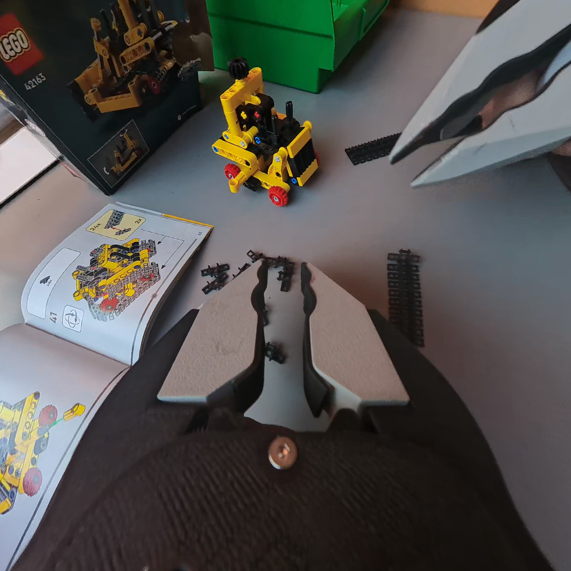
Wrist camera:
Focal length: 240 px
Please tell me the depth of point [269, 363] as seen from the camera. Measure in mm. Depth: 155 millimetres.
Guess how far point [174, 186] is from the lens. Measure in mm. Roughly 222 millimetres.
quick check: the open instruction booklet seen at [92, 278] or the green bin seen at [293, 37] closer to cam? That's the open instruction booklet.
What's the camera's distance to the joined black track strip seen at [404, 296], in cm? The joined black track strip seen at [404, 296] sits about 16.5 centimetres away.
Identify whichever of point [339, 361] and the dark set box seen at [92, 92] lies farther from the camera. the dark set box seen at [92, 92]
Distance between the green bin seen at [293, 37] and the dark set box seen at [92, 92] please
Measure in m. approx 0.178 metres
